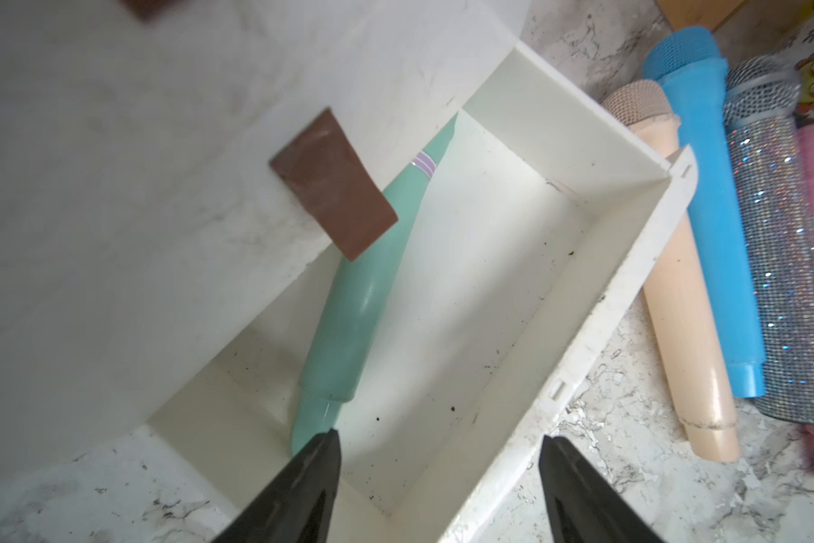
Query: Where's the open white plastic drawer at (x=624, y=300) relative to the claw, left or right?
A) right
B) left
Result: A) right
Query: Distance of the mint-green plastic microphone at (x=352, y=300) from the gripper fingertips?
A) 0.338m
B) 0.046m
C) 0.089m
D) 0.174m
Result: C) 0.089m
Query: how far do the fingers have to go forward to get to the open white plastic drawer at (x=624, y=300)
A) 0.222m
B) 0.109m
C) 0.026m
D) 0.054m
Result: D) 0.054m
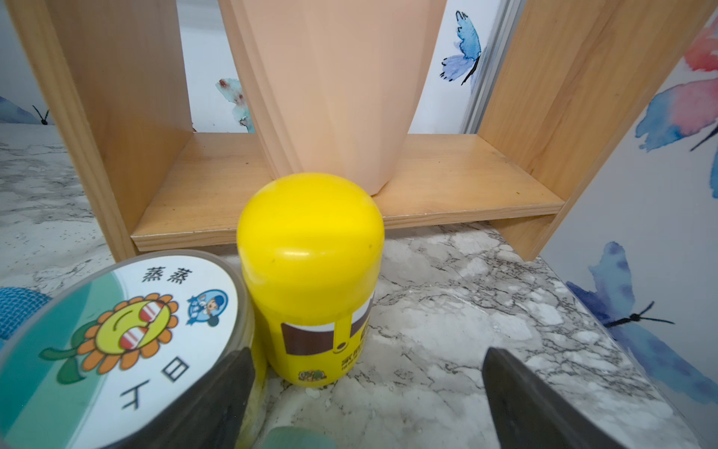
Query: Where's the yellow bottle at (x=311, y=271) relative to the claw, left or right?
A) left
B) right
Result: A) left
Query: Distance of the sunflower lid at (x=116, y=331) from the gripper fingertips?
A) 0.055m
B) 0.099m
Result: B) 0.099m
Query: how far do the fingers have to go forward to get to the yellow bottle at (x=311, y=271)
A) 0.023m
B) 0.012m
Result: A) 0.023m
